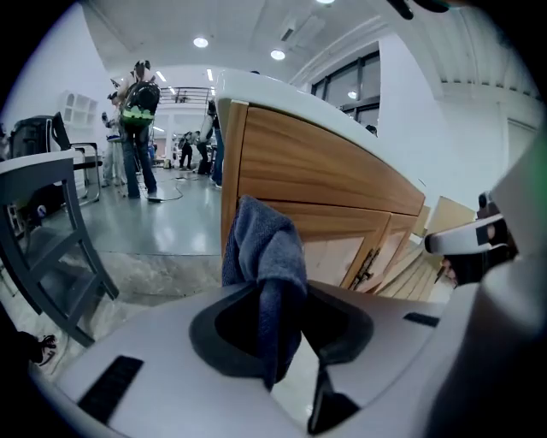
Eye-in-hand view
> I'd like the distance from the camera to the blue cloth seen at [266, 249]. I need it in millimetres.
92 mm
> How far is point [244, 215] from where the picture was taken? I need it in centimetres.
9.8 cm
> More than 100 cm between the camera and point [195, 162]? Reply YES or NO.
YES
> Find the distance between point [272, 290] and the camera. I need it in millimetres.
73 mm
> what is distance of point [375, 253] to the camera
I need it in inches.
9.4 in
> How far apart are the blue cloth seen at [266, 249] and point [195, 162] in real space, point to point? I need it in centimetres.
368.9 cm
